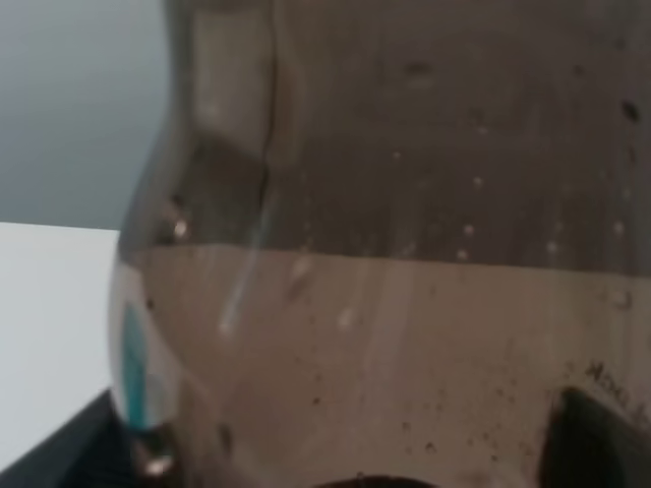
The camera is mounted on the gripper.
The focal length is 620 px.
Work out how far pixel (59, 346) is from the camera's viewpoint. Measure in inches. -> Measured from the camera, pixel (59, 346) is 11.7 in away.
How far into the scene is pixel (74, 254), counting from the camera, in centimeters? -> Pixel (74, 254) has a depth from the camera of 35.2 cm.
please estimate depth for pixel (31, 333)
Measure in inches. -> The distance from the camera to pixel (31, 333) is 12.0 in.
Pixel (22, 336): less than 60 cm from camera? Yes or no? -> yes
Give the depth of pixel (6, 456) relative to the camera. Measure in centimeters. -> Pixel (6, 456) appears at a camera distance of 24.9 cm.
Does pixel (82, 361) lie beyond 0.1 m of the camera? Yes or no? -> yes
